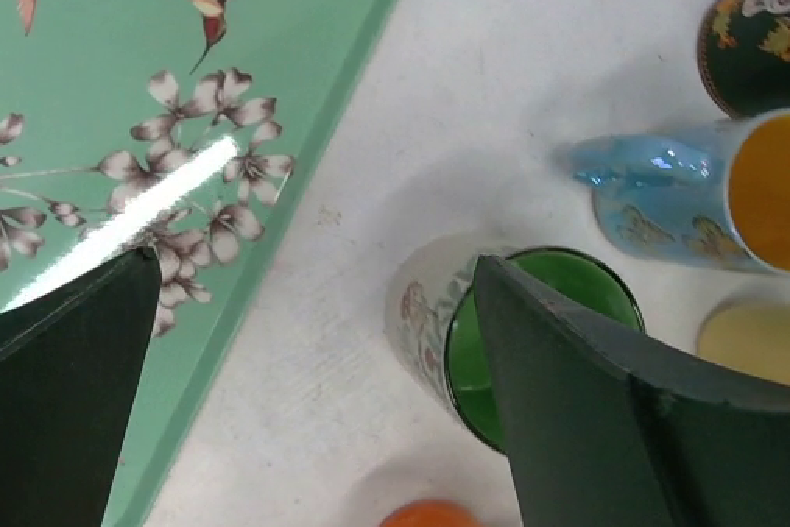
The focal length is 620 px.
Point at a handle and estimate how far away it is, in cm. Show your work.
Location: (633, 158)
Opposite edges: (569, 160), (711, 160)
Apparent span = 711 - 569 = 142 px
Real span: about 7.4 cm
Distance = focal length * real span / apparent span = 620 * 7.4 / 142 = 32.3 cm
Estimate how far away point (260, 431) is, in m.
0.368
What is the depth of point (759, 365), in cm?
35.8
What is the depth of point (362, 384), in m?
0.379
